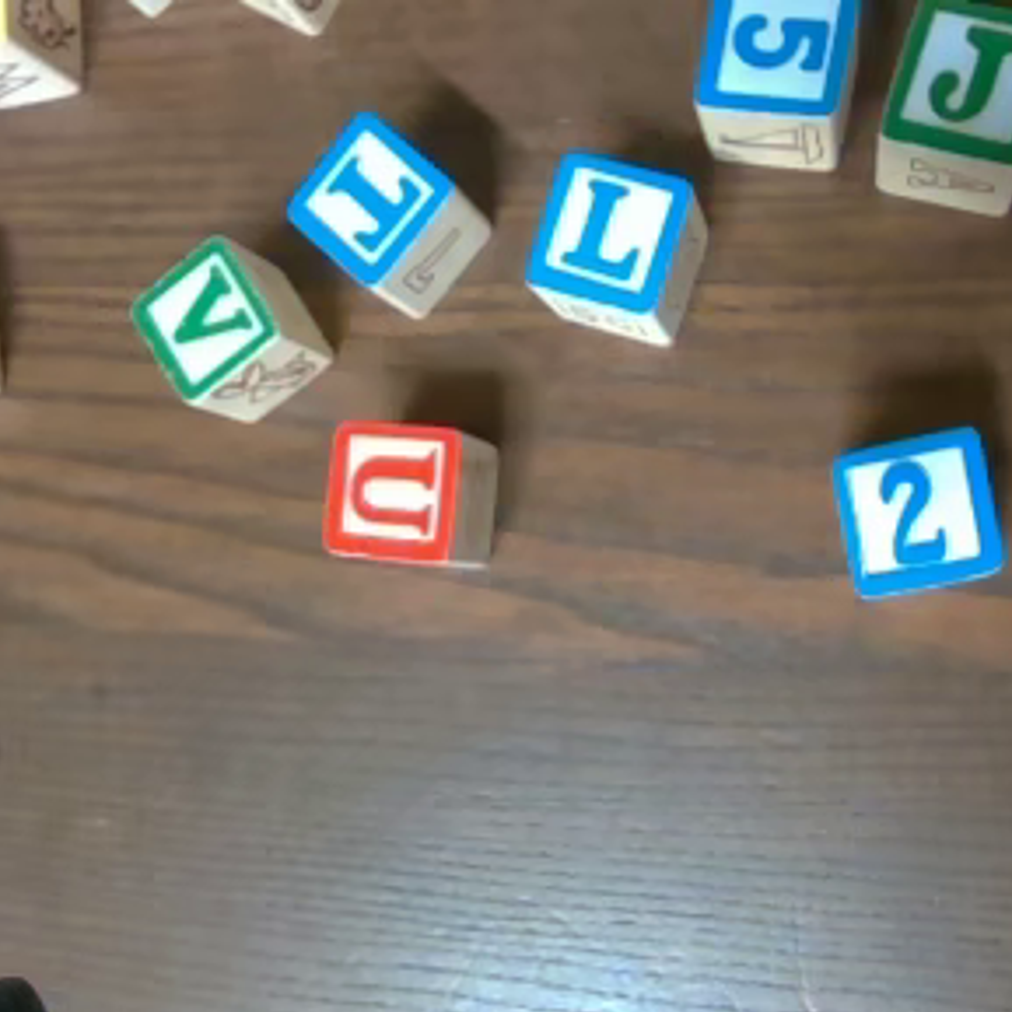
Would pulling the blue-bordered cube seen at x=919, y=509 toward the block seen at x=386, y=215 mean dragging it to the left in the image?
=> yes
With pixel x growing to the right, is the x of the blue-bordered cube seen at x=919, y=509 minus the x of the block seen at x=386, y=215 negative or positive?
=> positive
